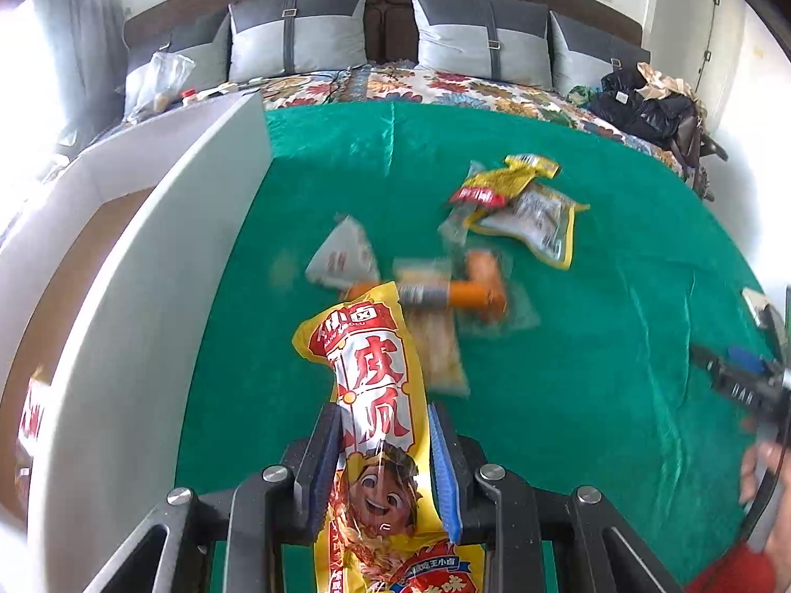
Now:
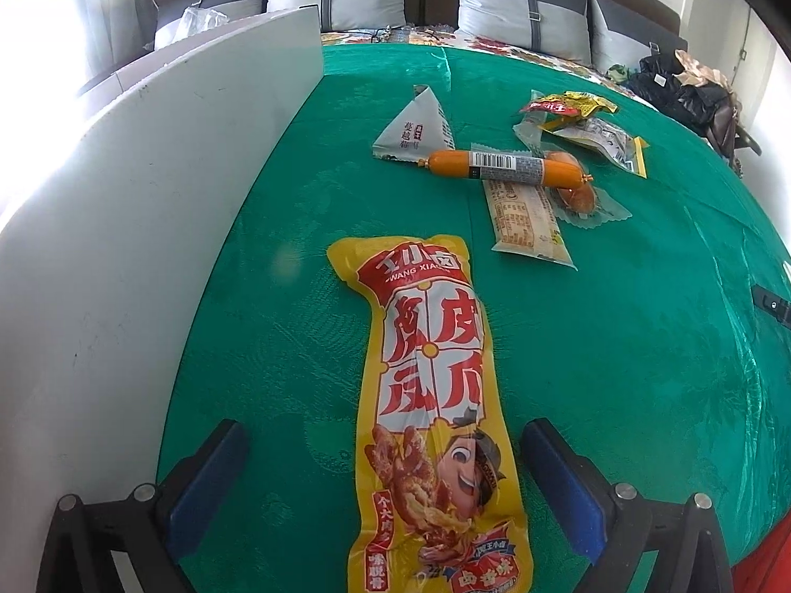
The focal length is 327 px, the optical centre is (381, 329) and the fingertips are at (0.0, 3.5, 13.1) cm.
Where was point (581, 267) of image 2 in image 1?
[478, 389]
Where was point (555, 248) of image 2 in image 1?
[452, 380]
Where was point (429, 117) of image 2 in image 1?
[350, 246]
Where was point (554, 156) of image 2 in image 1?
[470, 265]
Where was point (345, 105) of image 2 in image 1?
[288, 208]
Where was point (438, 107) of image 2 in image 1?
[357, 237]
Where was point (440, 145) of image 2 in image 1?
[360, 272]
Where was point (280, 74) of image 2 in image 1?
[226, 186]
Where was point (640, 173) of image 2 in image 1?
[565, 258]
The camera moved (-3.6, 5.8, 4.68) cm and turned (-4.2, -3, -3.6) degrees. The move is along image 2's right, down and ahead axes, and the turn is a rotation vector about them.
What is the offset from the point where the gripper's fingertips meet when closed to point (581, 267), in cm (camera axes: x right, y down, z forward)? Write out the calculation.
Same point in image 1: (478, 389)
Lens distortion: too large to triangulate
Depth by eye ≈ 14.9 cm
Right of the camera ≈ 10.7 cm
Down from the camera ≈ -3.3 cm
Offset = (right, down, depth) − fingertips = (10.7, -3.3, 14.9) − (0.0, 3.5, 13.1) = (10.7, -6.8, 1.8) cm
Would the fingertips close on that exact spot? no
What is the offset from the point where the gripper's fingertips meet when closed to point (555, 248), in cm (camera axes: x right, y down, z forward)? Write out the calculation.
Same point in image 1: (452, 380)
Lens distortion: too large to triangulate
Depth by eye ≈ 14.1 cm
Right of the camera ≈ 8.6 cm
Down from the camera ≈ -4.0 cm
Offset = (right, down, depth) − fingertips = (8.6, -4.0, 14.1) − (0.0, 3.5, 13.1) = (8.6, -7.5, 1.0) cm
Would the fingertips close on that exact spot? no
